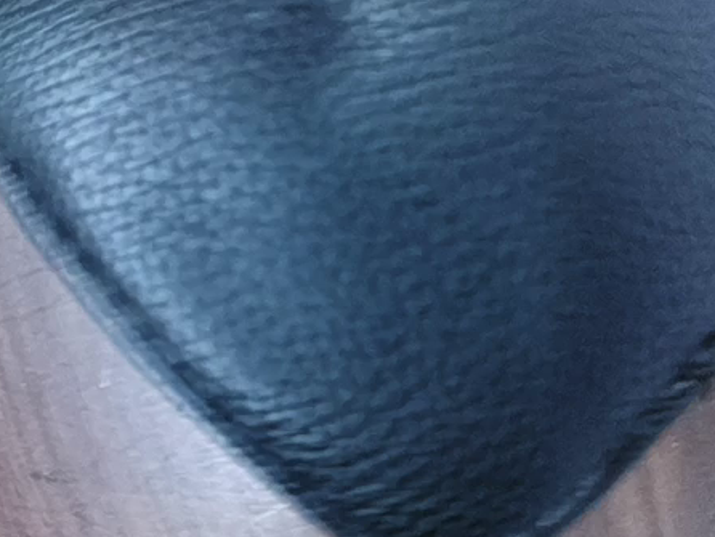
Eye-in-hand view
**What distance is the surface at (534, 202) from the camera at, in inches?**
3.2 in or so.

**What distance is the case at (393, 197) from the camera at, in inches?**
3.3 in or so.

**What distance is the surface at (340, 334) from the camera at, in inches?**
3.4 in or so.

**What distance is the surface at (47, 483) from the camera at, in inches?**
4.0 in or so.

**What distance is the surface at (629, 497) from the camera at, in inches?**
3.3 in or so.

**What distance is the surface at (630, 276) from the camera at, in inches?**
3.1 in or so.

